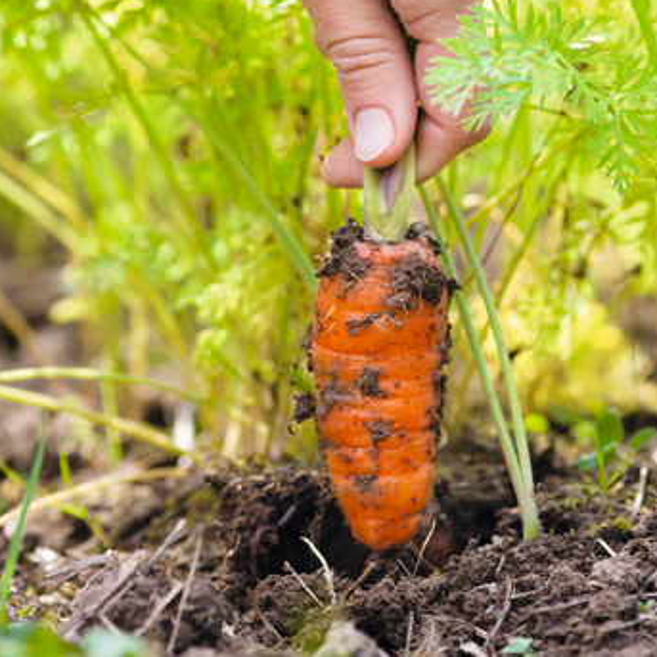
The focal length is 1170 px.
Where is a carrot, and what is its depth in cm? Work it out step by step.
Location: (380, 378)
Edge pixels: (380, 240), (380, 546)
Size in the image = 546 - 240 = 306 px
Actual size ≈ 10.3 cm
Distance = focal length · actual size / size in the image = 1170 · 10.3 / 306 = 39.4 cm
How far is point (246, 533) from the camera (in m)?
0.40
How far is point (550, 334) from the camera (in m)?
0.47
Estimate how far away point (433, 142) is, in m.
0.37
